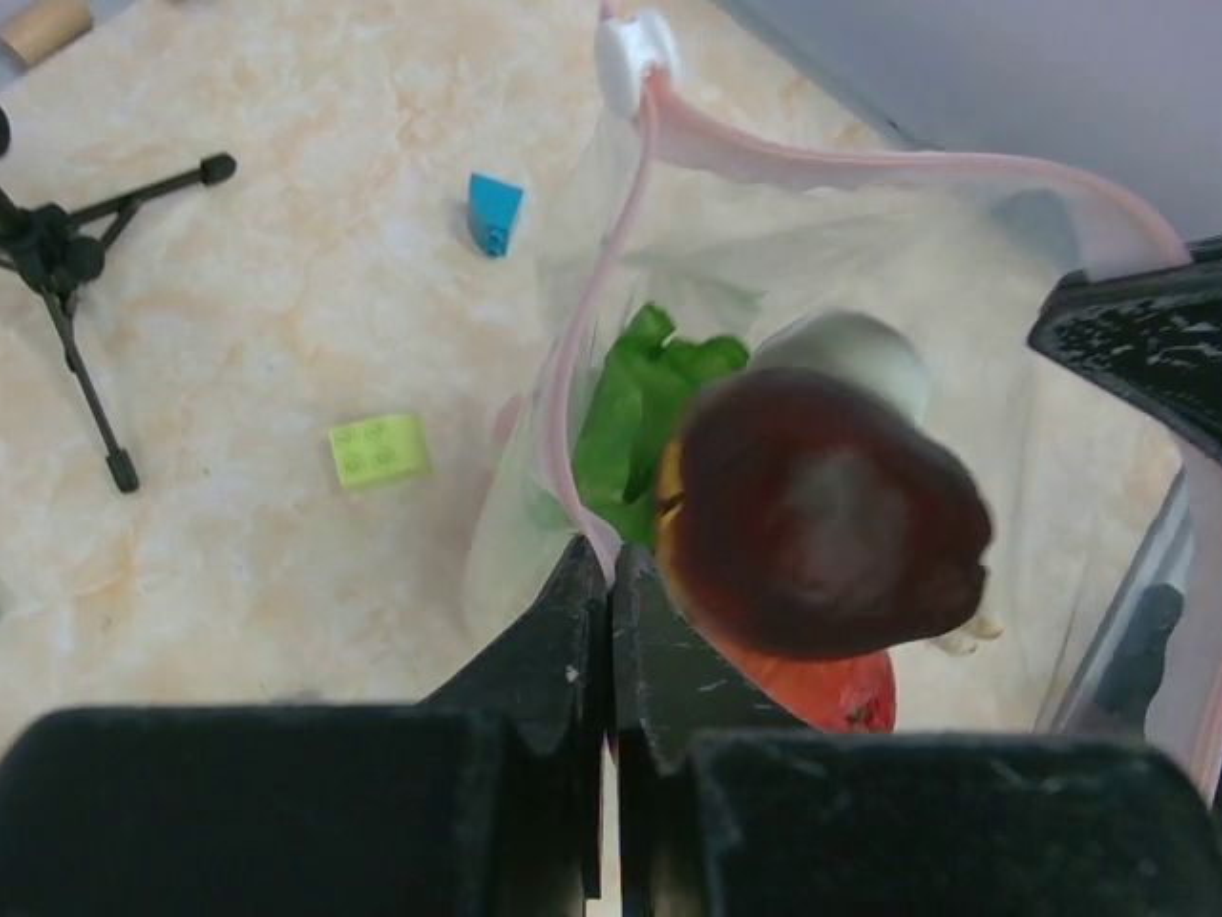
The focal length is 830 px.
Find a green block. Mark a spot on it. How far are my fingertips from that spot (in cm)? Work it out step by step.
Where the fingertips would meet: at (607, 566), depth ≈ 14.9 cm
Green block: at (377, 447), depth ≈ 43.3 cm
Forward = object depth − fingertip depth = 43.3 − 14.9 = 28.4 cm
Right of the fingertips ≈ -12.1 cm
Down from the fingertips ≈ -2.5 cm
Total distance = √(forward² + right² + down²) = √(28.4² + (-12.1)² + (-2.5)²) = 31.0 cm
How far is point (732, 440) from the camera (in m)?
0.19
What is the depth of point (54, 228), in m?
0.39
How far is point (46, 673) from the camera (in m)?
0.39
